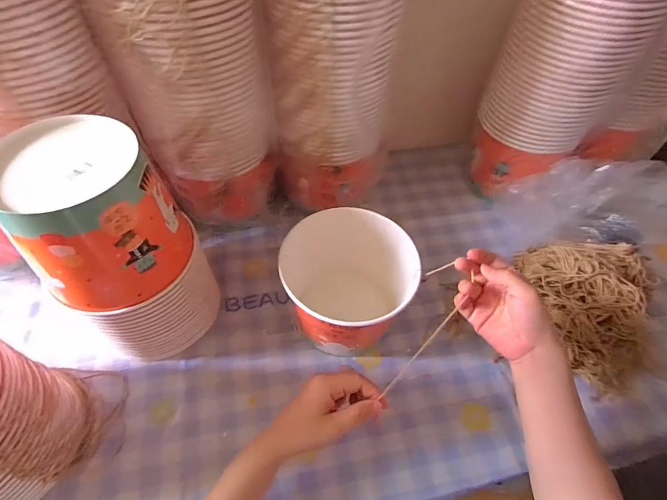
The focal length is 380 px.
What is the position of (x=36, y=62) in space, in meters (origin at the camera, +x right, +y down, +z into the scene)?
(-0.283, -0.179, 0.378)

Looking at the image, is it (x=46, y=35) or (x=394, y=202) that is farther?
(x=394, y=202)

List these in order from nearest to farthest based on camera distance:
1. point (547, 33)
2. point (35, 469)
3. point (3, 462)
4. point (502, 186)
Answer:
point (3, 462) < point (35, 469) < point (547, 33) < point (502, 186)

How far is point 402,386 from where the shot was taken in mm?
495

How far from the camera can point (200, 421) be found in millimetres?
467

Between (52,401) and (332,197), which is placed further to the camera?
(332,197)

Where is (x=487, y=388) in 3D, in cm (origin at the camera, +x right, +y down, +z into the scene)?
(20.4, 18.3, 49.5)

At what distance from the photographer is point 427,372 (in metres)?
0.515

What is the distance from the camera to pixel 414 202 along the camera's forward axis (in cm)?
69.1

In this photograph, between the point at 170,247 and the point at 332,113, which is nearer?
the point at 170,247

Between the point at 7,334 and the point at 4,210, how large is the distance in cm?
30.7

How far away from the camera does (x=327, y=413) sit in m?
0.351

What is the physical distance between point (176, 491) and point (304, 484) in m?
0.141

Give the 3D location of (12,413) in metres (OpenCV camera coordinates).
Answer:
(-0.293, 0.151, 0.351)

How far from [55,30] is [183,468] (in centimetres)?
47.4

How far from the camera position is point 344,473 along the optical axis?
437 mm

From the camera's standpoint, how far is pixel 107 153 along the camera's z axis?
0.360m

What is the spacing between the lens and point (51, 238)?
0.329 metres

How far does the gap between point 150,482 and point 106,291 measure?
22.4 cm

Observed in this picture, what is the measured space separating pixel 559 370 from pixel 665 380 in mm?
295

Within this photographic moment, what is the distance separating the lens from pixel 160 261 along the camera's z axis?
403 millimetres

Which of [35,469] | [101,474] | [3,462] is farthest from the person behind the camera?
[101,474]

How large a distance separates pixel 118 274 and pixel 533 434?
1.474ft
